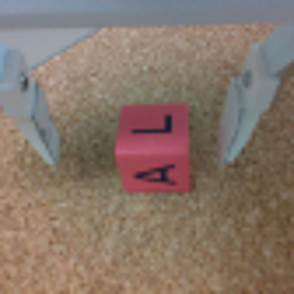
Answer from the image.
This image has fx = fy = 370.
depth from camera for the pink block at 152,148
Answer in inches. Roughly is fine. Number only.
7
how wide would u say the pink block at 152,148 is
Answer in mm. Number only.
34
